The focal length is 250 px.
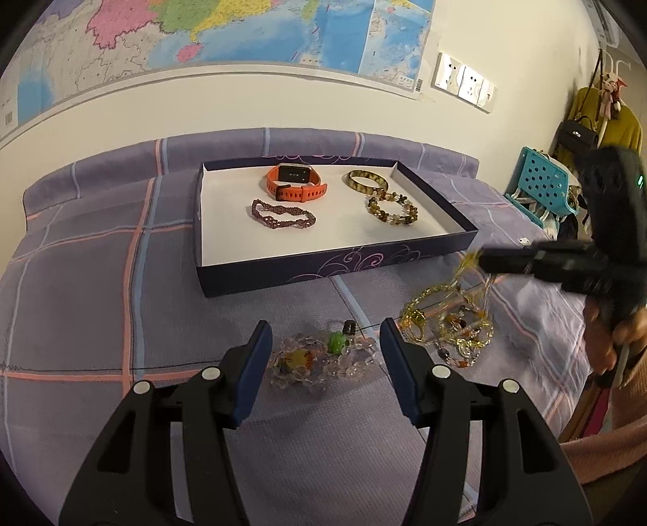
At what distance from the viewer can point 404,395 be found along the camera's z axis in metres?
0.076

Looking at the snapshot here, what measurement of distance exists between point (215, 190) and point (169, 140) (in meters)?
0.141

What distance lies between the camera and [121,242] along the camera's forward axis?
0.585ft

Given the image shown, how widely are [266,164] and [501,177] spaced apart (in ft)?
2.772

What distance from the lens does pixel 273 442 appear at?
108 mm

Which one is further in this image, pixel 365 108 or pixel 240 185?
pixel 365 108

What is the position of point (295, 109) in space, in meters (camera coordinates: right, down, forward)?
(-0.048, -0.249, 0.349)

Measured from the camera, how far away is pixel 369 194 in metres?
0.320

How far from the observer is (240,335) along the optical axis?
15.3 centimetres

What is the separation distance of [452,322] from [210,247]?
217 millimetres

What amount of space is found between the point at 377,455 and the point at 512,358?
156mm

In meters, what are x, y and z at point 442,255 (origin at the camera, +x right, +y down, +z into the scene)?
(0.132, -0.006, 0.257)

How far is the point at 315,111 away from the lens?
36.5cm

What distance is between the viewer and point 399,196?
0.319 metres

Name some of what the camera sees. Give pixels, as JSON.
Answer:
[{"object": "bedspread", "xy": [101, 283]}]

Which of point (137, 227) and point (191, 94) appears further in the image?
point (191, 94)

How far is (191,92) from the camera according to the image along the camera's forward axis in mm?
262

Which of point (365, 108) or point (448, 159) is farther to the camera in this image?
point (448, 159)
